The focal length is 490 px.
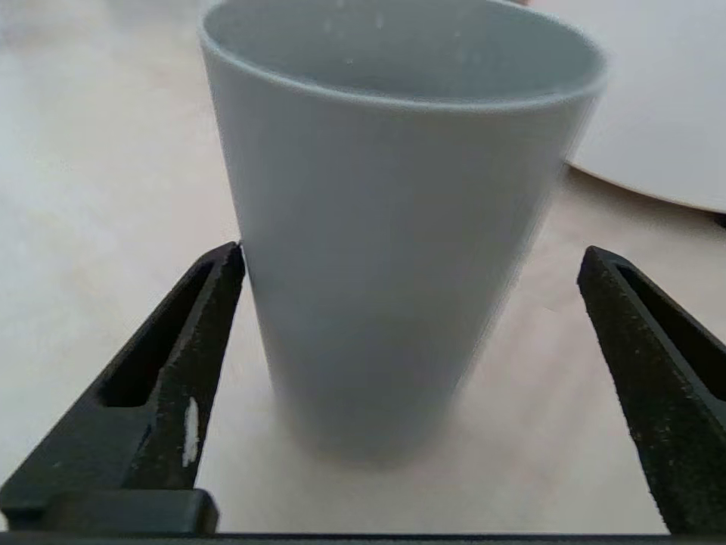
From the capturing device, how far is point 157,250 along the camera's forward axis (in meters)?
0.225

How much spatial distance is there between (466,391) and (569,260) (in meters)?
0.101

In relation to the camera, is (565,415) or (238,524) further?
(565,415)

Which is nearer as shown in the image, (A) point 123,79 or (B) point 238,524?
(B) point 238,524

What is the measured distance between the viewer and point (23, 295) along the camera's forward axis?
0.199 metres

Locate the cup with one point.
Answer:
(389, 220)

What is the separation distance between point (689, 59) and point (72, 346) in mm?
285

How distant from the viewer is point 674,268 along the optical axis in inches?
9.33

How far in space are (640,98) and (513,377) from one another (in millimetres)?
159

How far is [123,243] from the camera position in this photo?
0.230 metres

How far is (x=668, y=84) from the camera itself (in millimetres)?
230

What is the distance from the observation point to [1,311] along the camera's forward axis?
0.192m

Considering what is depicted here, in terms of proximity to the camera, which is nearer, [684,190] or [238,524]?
[238,524]

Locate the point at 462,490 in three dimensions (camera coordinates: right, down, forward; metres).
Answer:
(0.030, 0.066, 0.147)

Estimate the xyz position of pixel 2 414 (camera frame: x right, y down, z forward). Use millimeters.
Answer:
(-114, 45, 156)

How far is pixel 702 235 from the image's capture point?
261 millimetres

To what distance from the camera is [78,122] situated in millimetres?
328

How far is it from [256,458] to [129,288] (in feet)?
0.323
